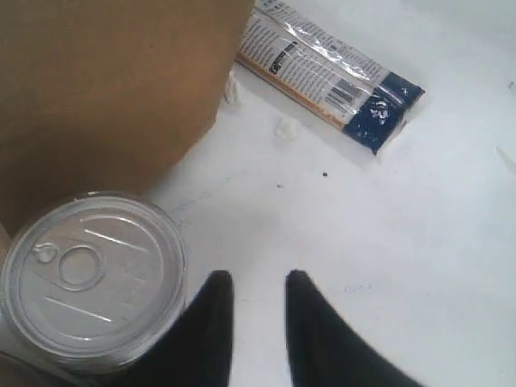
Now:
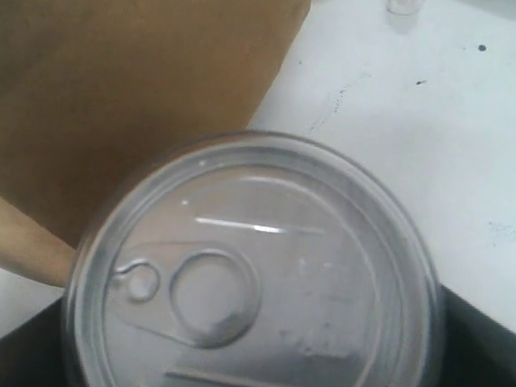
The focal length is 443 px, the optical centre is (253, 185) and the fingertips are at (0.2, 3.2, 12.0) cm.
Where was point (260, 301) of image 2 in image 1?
[103, 275]
